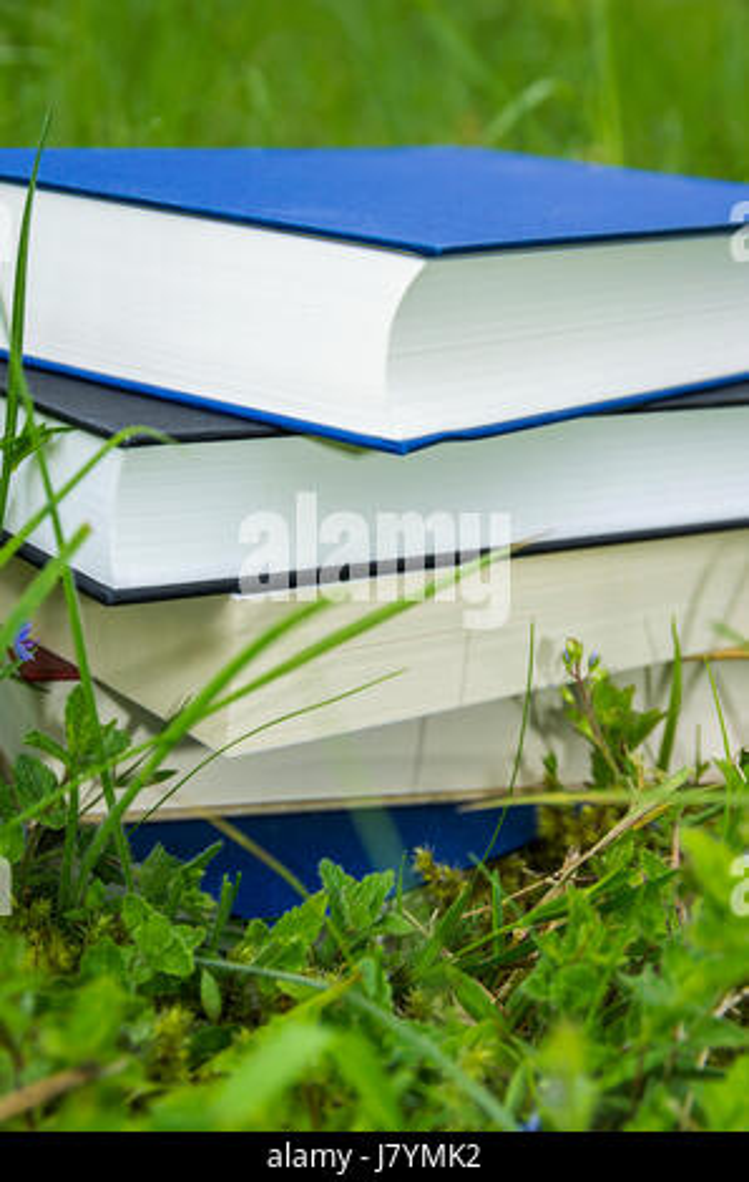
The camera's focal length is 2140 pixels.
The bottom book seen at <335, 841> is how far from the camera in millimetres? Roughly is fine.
533 mm

